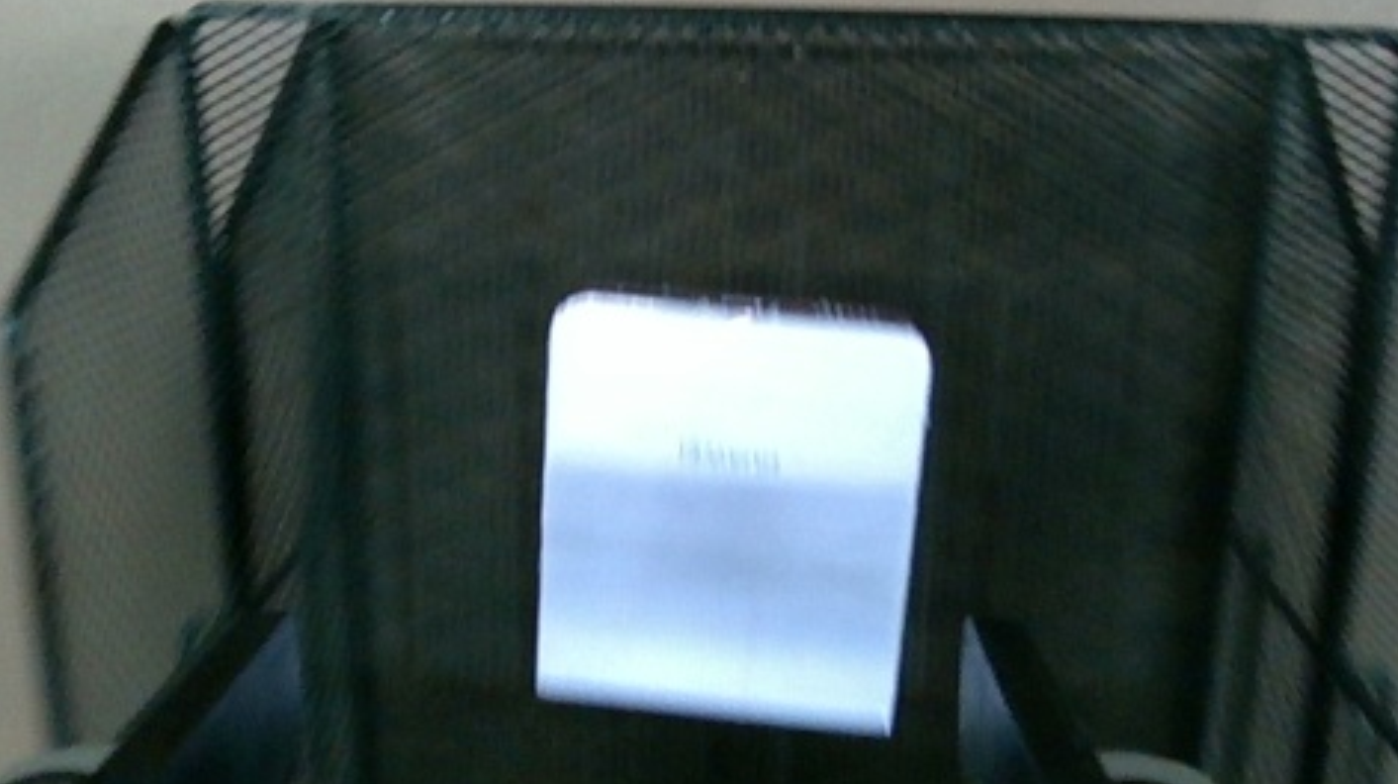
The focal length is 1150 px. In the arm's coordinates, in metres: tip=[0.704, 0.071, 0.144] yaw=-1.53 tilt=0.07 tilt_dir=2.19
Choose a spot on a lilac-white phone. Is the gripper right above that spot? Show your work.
Lilac-white phone: pixel (731, 509)
Where the gripper would land: (678, 481)
Offset right in the image ≈ 0.011 m
Offset up in the image ≈ -0.006 m
Image right, in the arm's axes = (cos(yaw), sin(yaw)) = (cos(-1.53), sin(-1.53)) = (0.041, -0.999)
Image up, in the arm's axes = (-sin(yaw), cos(yaw)) = (0.999, 0.041)
Move = offset right × image right + offset up × image up = 0.011 × (0.041, -0.999) + (-0.006) × (0.999, 0.041) = (-0.006, -0.011) m
New position = tip + move = (0.704, 0.071) + (-0.006, -0.011) = (0.698, 0.060) m
Length of the move = √((-0.006)² + (-0.011)²) = 0.013 m
Lined up (within 0.02 m)? 0.013 < 0.02, so yes
